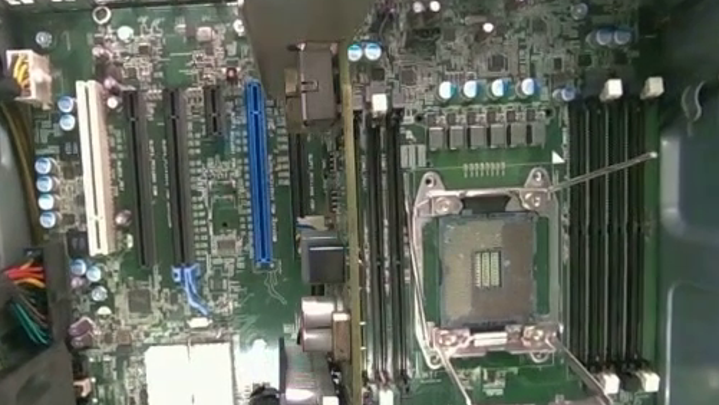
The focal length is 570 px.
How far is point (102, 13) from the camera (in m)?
0.28
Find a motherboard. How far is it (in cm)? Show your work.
Location: (505, 101)
Endpoints: (65, 234), (654, 214)
Size in pixels = √((654 - 65)² + (234 - 214)²) = 589 px
Real size ≈ 30.5 cm
Distance from the camera = focal length × real size / size in pixels = 570 × 30.5 / 589 = 29.5 cm
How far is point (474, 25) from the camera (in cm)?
28.3
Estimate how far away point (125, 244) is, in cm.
29.3
